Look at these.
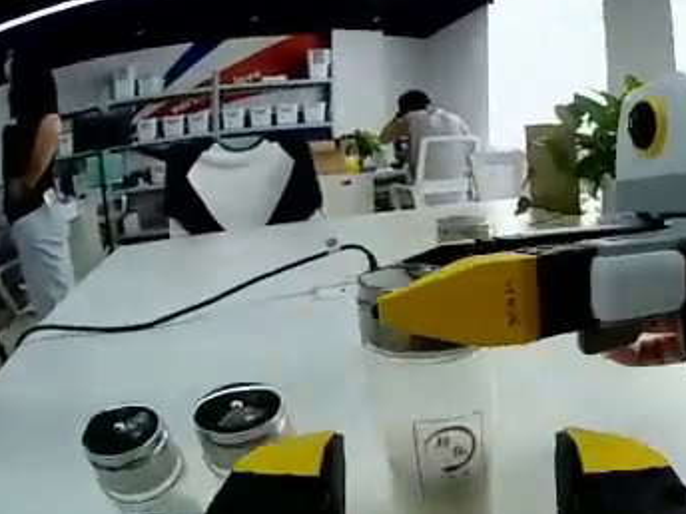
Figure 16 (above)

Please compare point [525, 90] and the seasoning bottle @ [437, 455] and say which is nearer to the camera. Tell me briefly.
The seasoning bottle @ [437, 455] sits closer.

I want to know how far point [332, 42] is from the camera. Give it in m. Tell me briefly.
4.90 metres from the camera.

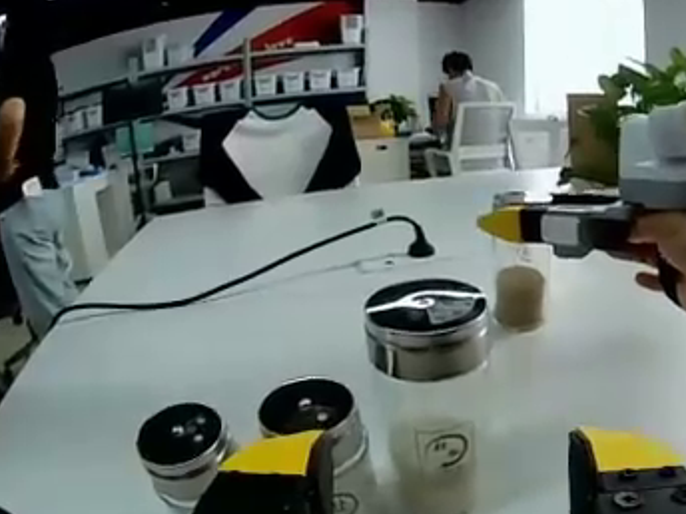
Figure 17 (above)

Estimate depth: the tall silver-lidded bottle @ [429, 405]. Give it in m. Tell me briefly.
The depth is 0.16 metres.

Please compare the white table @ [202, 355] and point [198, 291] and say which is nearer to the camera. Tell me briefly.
The white table @ [202, 355] sits closer.

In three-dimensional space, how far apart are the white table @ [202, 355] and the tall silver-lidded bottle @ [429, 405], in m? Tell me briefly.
The distance is about 0.29 metres.

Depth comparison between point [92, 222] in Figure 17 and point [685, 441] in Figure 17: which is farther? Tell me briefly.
Point [92, 222] in Figure 17 is the farther one.

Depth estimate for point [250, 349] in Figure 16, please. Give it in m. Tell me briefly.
Depth: 0.43 metres.

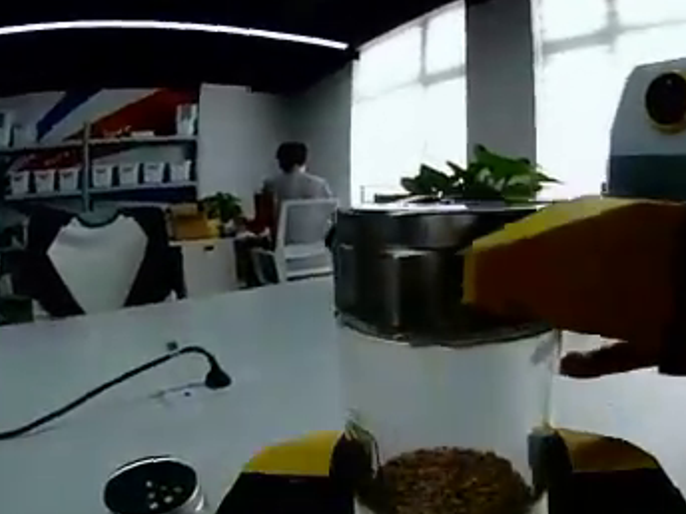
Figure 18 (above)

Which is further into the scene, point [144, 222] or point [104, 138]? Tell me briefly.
Point [104, 138] is more distant.

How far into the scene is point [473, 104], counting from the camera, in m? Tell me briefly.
2.88 metres.

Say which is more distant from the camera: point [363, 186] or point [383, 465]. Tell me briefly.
Point [363, 186] sits farther back.

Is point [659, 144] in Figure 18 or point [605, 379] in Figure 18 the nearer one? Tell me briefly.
The closer one is point [659, 144] in Figure 18.

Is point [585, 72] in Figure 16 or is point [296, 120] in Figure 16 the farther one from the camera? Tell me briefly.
Point [296, 120] in Figure 16, by depth.

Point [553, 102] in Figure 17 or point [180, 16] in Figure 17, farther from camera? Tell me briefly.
I'd go with point [180, 16] in Figure 17.

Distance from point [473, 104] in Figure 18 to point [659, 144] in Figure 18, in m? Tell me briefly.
Close to 3.08 metres.

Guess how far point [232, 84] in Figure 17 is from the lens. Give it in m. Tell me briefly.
4.66 metres from the camera.

